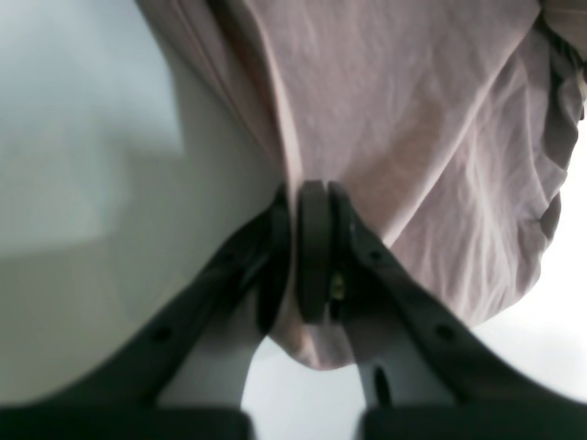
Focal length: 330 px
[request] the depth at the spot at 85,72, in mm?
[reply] Approximately 93 mm.
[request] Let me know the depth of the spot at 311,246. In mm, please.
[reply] Approximately 92 mm.
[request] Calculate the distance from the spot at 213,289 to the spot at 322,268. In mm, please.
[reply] Approximately 32 mm.
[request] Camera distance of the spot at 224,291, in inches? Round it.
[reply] Approximately 3 in.
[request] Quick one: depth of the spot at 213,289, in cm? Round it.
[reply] Approximately 7 cm.
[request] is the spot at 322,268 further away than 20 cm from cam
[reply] No.
